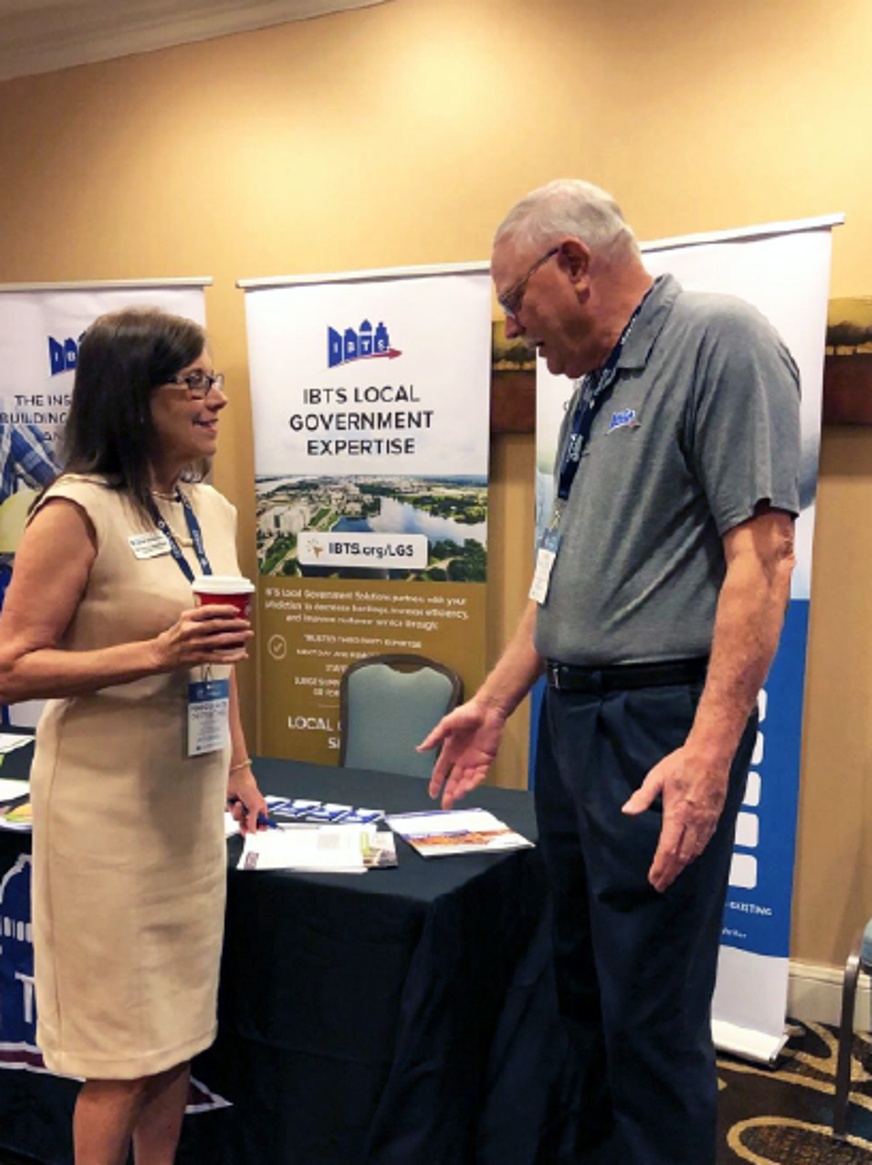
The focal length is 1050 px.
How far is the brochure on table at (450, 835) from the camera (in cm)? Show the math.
Edges: (386, 818), (533, 844)
Physical size ≈ 28.1 cm
Apparent size = sqrt((533 - 386)^2 + (844 - 818)^2) = 149 px
Distance from the camera = focal length * physical size / apparent size = 1050 * 28.1 / 149 = 198.0 cm
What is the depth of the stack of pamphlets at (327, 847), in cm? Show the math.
Edges: (242, 850), (396, 850)
Physical size ≈ 27.5 cm
Apparent size = 396 - 242 = 154 px
Distance from the camera = focal length * physical size / apparent size = 1050 * 27.5 / 154 = 187.5 cm
